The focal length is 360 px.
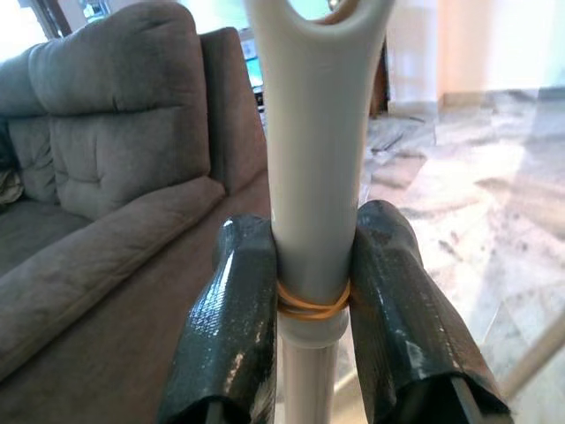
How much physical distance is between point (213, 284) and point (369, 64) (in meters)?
0.052

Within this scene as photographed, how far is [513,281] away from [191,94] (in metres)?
1.003

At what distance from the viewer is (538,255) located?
1086 mm

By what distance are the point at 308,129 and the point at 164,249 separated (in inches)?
29.78

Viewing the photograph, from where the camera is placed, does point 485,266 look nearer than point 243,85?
No

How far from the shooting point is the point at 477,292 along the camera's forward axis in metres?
1.020

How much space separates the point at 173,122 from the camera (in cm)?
79.4

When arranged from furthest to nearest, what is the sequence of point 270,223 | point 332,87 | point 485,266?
point 485,266, point 270,223, point 332,87

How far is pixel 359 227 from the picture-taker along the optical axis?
8.4cm

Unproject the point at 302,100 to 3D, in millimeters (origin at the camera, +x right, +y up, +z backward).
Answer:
(3, 19, -62)

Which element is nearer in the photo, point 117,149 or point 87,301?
point 87,301

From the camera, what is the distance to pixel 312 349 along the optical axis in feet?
0.344

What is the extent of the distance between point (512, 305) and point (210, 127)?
2.994 ft

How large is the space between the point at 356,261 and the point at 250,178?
0.859 meters

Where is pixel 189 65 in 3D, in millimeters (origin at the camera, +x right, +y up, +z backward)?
(-210, 319, -788)

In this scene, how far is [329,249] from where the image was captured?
0.080 meters

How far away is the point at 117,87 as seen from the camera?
80.2cm

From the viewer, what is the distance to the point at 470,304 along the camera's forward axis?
99.4 centimetres

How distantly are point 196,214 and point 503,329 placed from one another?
812 millimetres

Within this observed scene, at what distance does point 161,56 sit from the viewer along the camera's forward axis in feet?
2.512

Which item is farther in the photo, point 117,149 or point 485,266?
point 485,266

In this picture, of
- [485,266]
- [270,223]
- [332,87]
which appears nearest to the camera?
[332,87]

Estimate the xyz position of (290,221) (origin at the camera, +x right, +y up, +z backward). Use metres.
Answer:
(0.001, -0.002, -0.078)
